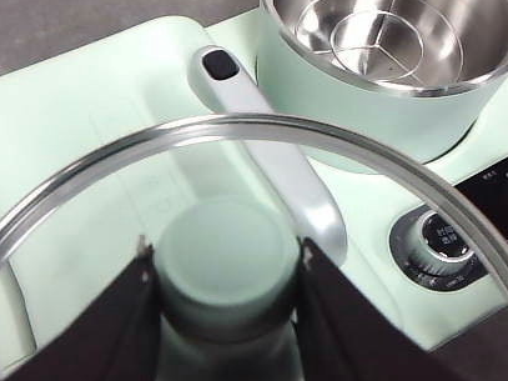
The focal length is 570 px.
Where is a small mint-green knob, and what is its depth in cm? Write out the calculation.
Pixel: (227, 255)
Opposite edges: (226, 196), (226, 341)
Span in the image = 341 - 196 = 145 px
Physical span ≈ 3.0 cm
Depth = focal length × physical span / span in the image = 570 × 3.0 / 145 = 11.8 cm
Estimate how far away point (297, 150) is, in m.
0.281
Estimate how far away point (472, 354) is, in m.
0.347
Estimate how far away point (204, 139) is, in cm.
18.3
